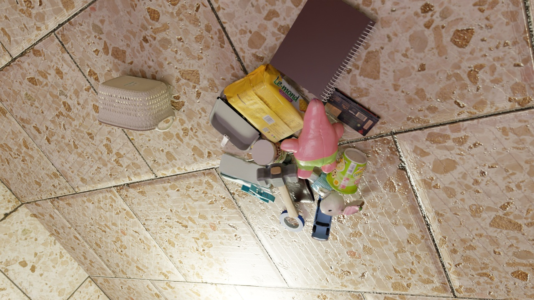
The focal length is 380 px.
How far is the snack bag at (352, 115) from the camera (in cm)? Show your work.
Edge pixels: (329, 96), (374, 126)
True span ≈ 14.5 cm
Span in pixels = √((374 - 329)² + (126 - 96)²) = 54 px
Distance = focal length × true span / span in pixels = 380 × 14.5 / 54 = 102.0 cm
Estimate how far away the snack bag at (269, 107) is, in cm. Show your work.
Edge pixels: (244, 77), (296, 132)
True span ≈ 20.9 cm
Span in pixels = √((296 - 244)² + (132 - 77)²) = 76 px
Distance = focal length × true span / span in pixels = 380 × 20.9 / 76 = 104.5 cm
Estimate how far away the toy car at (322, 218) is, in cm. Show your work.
Edge pixels: (322, 198), (314, 239)
True span ≈ 13.4 cm
Span in pixels = √((322 - 314)² + (239 - 198)²) = 42 px
Distance = focal length × true span / span in pixels = 380 × 13.4 / 42 = 121.2 cm
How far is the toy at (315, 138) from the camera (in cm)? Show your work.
Edge pixels: (337, 122), (298, 177)
True span ≈ 18.2 cm
Span in pixels = √((337 - 298)² + (177 - 122)²) = 67 px
Distance = focal length × true span / span in pixels = 380 × 18.2 / 67 = 103.2 cm
